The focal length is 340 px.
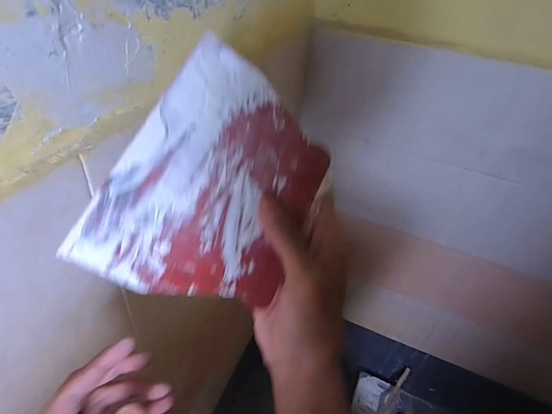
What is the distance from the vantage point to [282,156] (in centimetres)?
25.8

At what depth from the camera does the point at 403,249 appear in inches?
48.24

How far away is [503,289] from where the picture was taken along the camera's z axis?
3.484ft

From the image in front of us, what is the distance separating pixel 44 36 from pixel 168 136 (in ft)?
0.400

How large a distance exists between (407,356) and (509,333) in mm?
378

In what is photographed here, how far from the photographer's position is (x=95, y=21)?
10.70 inches

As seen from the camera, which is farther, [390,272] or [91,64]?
[390,272]

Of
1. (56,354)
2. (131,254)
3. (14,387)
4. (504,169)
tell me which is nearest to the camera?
(131,254)

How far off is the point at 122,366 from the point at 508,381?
1557 mm

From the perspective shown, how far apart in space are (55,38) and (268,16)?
1.280ft

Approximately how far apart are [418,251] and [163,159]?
45.22 inches

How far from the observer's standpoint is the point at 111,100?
313 mm

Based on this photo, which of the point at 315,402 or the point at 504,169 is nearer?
the point at 315,402

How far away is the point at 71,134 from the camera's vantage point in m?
0.282

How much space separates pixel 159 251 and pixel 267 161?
10.0 centimetres

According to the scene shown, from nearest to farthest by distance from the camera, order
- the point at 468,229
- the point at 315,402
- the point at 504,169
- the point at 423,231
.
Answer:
the point at 315,402, the point at 504,169, the point at 468,229, the point at 423,231

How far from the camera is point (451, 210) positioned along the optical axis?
1.050m

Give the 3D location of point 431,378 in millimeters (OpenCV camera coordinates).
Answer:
(647, 714, 1397)

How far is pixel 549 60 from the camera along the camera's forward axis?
0.674 meters

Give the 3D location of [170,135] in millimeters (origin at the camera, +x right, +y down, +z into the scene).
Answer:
(-68, -46, 217)

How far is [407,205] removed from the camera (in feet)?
3.756

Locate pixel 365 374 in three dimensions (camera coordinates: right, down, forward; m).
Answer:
(0.397, 0.740, 1.488)

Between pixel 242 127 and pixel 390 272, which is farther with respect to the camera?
pixel 390 272
